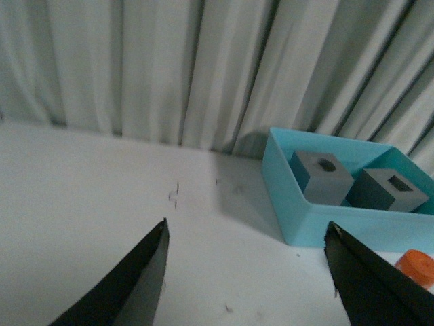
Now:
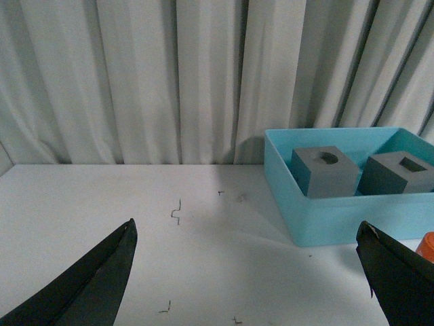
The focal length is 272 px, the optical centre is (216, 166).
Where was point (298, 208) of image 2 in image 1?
[296, 210]
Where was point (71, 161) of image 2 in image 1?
[66, 125]
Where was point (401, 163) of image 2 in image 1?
[390, 180]
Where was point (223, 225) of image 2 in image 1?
[219, 215]
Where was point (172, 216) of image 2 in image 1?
[170, 198]
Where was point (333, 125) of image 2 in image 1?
[333, 133]
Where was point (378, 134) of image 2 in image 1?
[373, 148]
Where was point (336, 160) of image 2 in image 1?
[334, 169]
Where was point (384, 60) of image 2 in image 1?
[393, 81]
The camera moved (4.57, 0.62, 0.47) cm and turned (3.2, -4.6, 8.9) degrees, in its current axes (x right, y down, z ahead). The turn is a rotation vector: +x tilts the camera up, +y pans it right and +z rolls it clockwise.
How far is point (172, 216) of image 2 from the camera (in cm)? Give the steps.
In image 1: (170, 198)
Lens distortion: small
Without the rotation = (170, 198) rotated by (-3.2, 4.6, -8.9) degrees = (198, 218)
Shift in x = 198 − 172 = 26 px
Pixels from centre = 198 − 216 = -18 px
Depth = (focal length × move right − pixels from centre × move ahead) / shift = (272 × 4.57 − (-18) × 0.47) / 26 = (1243.04 − (-8.46)) / 26 = 1251.5 / 26 = 48.1 cm
